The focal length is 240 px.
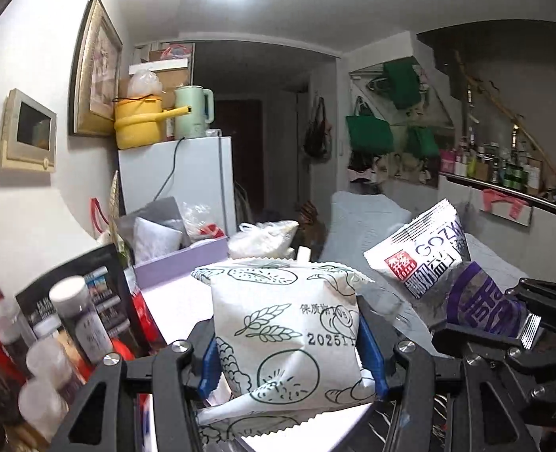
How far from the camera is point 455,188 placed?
1.367 metres

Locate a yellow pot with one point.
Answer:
(139, 122)

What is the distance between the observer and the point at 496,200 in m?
0.999

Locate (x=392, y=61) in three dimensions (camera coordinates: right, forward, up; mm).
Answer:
(806, 1328, 1211)

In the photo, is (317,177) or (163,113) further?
(317,177)

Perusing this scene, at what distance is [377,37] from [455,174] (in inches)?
46.06

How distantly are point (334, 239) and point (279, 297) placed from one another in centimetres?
104.4

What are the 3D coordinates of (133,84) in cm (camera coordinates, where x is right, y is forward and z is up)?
(-58.3, 72.6, 56.6)

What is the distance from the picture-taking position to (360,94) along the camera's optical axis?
74.12 inches

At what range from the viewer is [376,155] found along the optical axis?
1957 millimetres

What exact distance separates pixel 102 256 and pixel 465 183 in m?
1.893

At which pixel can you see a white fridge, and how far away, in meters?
[181,181], 0.979 meters

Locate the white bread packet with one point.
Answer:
(287,336)

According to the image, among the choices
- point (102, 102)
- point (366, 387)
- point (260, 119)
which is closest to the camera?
point (366, 387)

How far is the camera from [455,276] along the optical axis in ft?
0.314

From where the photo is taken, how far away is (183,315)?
415 mm

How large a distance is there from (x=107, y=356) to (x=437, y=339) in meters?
0.150

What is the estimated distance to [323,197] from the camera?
96.30 inches

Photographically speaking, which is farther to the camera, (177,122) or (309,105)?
(309,105)

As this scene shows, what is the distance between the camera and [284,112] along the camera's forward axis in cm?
326.3
